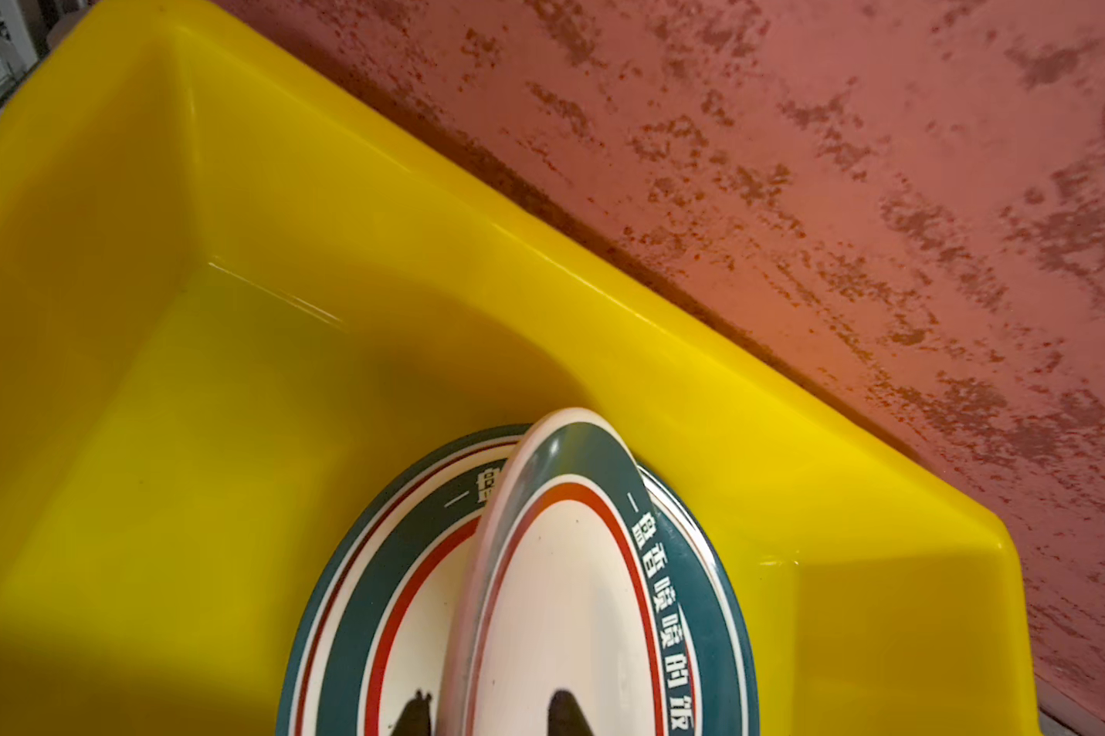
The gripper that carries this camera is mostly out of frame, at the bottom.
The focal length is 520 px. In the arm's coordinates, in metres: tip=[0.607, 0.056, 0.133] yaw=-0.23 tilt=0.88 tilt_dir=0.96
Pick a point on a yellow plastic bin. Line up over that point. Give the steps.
Yellow plastic bin: pixel (103, 375)
Going straight down, the gripper lands at: (372, 677)
Gap right in the image ≈ -0.091 m
Gap up in the image ≈ 0.086 m
Image right, in the arm's axes = (cos(yaw), sin(yaw)) = (cos(-0.23), sin(-0.23)) = (0.974, -0.228)
Image up, in the arm's axes = (-sin(yaw), cos(yaw)) = (0.228, 0.974)
Move = gap right * image right + gap up * image up = -0.091 * (0.974, -0.228) + 0.086 * (0.228, 0.974) = (-0.069, 0.105) m
Goal = tip + move = (0.607, 0.056) + (-0.069, 0.105) = (0.538, 0.161) m
Length of the move = sqrt((-0.069)^2 + 0.105^2) = 0.126 m
Lined up before moving (within 0.02 m)? 0.126 >= 0.02, so no
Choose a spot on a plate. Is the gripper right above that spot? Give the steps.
Plate: pixel (381, 609)
Going straight down, the gripper lands at: (372, 677)
Gap right in the image ≈ 0.001 m
Gap up in the image ≈ 0.020 m
Image right, in the arm's axes = (cos(yaw), sin(yaw)) = (cos(-0.23), sin(-0.23)) = (0.974, -0.228)
Image up, in the arm's axes = (-sin(yaw), cos(yaw)) = (0.228, 0.974)
Move = gap right * image right + gap up * image up = 0.001 * (0.974, -0.228) + 0.020 * (0.228, 0.974) = (0.006, 0.019) m
Goal = tip + move = (0.607, 0.056) + (0.006, 0.019) = (0.613, 0.075) m
Length of the move = sqrt(0.006^2 + 0.019^2) = 0.01992 m
Lined up (within 0.02 m)? 0.01992 < 0.02, so yes
